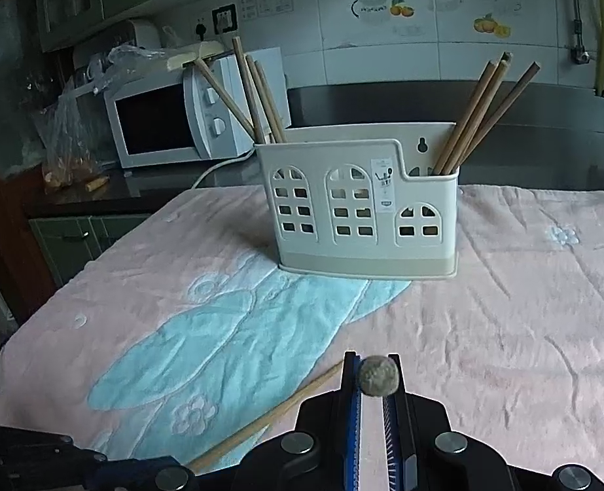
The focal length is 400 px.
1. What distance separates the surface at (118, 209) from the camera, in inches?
about 37.0 inches
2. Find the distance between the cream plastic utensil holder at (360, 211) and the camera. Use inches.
about 14.9 inches
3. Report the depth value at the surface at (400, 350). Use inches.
about 12.2 inches
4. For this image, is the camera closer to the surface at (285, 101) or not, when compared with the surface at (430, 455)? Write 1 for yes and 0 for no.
0
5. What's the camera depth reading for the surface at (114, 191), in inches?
about 38.8 inches
